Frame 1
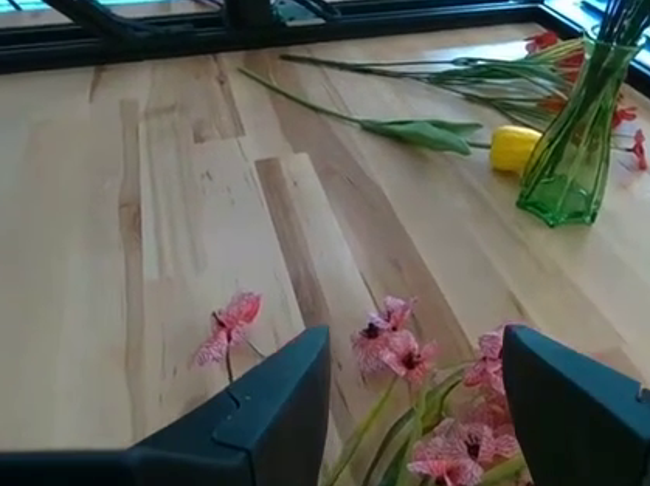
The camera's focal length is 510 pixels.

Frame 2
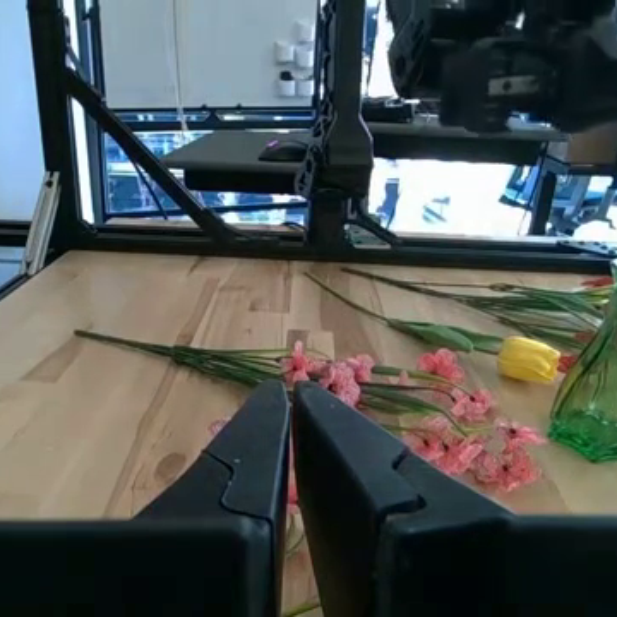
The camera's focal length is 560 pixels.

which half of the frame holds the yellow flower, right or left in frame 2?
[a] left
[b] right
[b] right
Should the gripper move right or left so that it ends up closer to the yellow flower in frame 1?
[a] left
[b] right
[b] right
